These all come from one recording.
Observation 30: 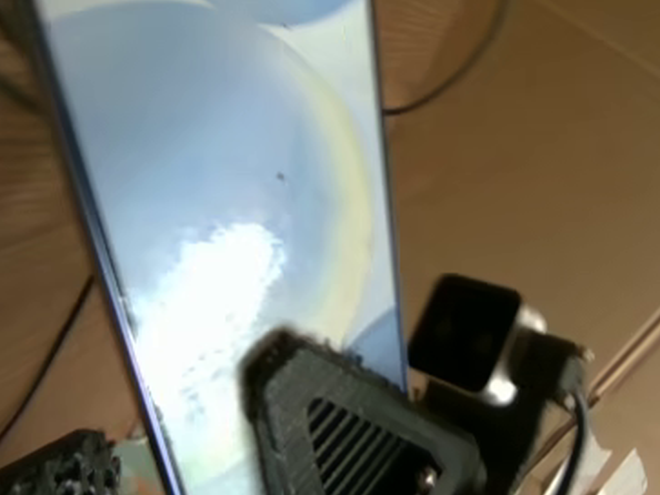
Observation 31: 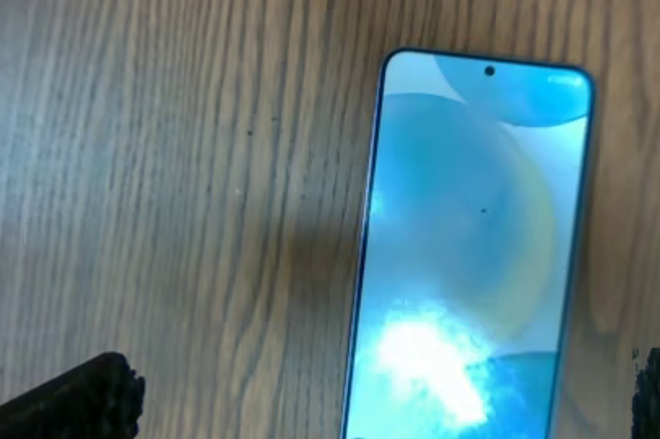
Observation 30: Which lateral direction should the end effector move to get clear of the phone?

right

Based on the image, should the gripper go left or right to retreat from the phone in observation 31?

left

